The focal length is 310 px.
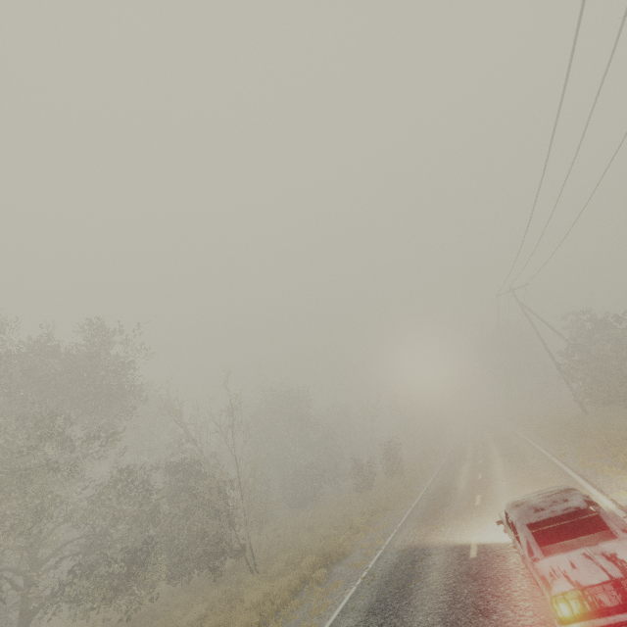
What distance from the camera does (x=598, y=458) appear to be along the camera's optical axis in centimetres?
1358

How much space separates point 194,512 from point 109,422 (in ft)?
22.2

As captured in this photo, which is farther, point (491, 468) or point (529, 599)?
point (491, 468)

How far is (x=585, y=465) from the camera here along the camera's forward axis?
12977 mm

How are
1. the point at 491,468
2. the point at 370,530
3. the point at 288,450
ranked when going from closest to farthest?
the point at 370,530 < the point at 491,468 < the point at 288,450

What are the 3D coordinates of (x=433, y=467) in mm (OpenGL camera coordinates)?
(10958, -14089, -28625)

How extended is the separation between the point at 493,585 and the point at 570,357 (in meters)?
26.7

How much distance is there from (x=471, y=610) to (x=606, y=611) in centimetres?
281

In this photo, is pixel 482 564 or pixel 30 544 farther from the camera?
pixel 30 544

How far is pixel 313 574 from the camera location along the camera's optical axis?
11336mm

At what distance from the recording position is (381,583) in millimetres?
8758

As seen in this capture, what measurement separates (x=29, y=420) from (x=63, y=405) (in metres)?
1.67

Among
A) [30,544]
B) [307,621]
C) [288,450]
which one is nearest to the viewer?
[307,621]

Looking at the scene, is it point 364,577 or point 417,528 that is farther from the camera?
point 417,528

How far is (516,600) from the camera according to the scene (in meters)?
5.84

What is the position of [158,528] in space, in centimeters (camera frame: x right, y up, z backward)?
(-847, -1173, -1709)

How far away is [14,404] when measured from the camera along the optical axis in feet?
43.7

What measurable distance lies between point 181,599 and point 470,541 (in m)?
13.3

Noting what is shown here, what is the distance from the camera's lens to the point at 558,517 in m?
6.64

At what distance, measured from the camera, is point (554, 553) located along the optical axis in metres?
5.02
